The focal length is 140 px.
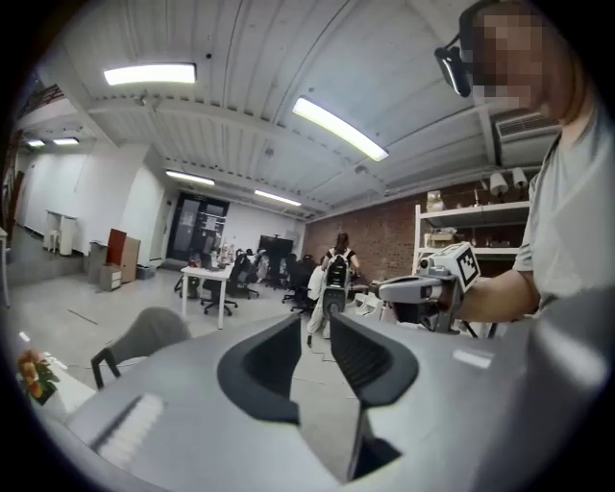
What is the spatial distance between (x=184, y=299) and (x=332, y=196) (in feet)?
12.655

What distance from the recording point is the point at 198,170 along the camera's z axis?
279.4cm

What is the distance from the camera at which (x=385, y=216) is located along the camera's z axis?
109.08 inches

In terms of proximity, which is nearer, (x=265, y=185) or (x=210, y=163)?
(x=210, y=163)

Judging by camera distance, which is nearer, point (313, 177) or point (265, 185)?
point (313, 177)

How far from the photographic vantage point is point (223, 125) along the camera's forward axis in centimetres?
164.8

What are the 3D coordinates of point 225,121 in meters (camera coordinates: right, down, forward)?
(-1.121, -1.579, 1.387)

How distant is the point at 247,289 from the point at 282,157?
119.86 inches

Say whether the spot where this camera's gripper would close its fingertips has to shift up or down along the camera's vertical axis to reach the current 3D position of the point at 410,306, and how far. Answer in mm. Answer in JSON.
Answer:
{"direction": "down", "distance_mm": 61}

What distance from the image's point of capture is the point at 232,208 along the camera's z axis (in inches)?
171.17

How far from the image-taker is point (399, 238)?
7.925 feet

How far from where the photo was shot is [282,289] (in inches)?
174.51

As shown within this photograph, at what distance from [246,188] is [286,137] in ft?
8.857

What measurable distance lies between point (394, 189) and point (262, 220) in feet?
13.287

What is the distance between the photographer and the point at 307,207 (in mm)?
4714

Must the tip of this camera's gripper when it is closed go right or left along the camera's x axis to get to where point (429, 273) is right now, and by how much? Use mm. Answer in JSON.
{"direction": "right", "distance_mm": 205}

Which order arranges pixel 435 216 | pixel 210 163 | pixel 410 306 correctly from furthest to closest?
pixel 210 163 → pixel 435 216 → pixel 410 306

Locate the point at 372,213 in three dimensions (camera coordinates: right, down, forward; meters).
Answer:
(1.375, -0.658, 3.114)

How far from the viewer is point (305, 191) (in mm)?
3858

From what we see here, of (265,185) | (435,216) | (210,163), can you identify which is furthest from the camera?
(265,185)

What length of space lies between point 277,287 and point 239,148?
12.979 feet

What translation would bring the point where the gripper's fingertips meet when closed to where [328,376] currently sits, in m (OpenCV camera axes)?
(0.164, 1.338, 1.078)

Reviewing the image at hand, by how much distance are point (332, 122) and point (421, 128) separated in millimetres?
1167

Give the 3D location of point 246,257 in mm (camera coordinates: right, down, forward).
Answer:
(-1182, 259, 2494)

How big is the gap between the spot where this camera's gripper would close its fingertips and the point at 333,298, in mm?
1868

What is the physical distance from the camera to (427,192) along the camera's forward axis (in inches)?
81.41
